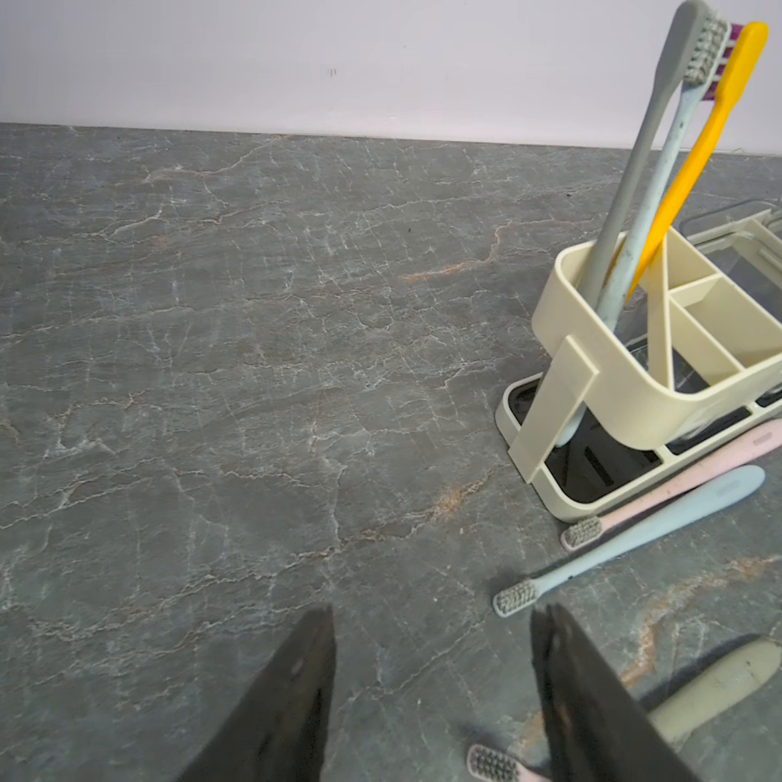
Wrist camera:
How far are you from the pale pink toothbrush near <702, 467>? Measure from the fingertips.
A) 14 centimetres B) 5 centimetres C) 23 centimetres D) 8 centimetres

C

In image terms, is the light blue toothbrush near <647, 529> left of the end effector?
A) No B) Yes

A

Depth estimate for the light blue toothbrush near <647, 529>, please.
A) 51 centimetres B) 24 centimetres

B

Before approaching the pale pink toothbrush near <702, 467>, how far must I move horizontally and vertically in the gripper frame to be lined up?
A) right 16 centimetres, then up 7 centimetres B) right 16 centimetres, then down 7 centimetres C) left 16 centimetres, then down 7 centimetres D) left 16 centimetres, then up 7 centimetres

B

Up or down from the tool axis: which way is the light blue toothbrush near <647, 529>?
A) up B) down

B

